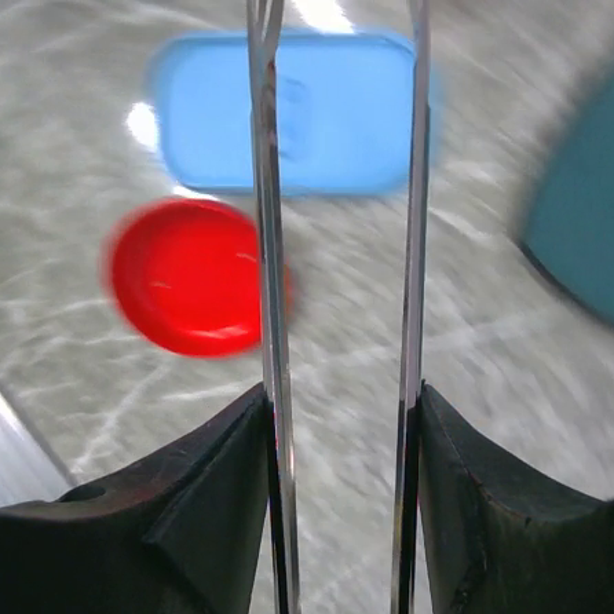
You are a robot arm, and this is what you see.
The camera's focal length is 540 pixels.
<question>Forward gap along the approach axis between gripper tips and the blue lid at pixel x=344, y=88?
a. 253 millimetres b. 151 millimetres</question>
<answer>a</answer>
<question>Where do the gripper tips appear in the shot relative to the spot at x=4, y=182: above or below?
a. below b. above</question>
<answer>a</answer>
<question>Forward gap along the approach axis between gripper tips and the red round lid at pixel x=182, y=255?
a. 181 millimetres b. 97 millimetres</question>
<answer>a</answer>
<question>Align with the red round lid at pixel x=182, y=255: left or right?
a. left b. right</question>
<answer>a</answer>
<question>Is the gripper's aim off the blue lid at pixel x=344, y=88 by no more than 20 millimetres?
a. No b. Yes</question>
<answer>a</answer>
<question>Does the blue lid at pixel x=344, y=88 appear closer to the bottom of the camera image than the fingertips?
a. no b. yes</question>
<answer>a</answer>
